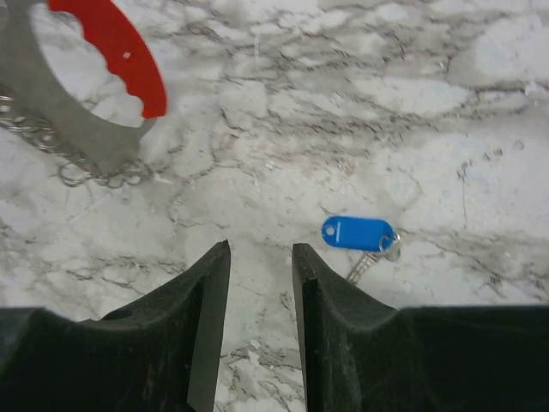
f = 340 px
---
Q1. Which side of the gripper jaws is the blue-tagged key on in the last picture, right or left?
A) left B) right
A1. B) right

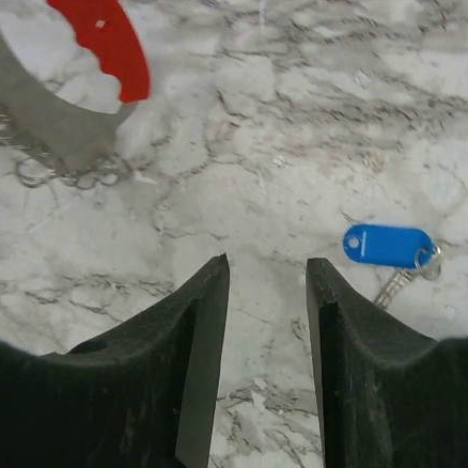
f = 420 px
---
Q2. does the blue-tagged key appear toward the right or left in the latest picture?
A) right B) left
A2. A) right

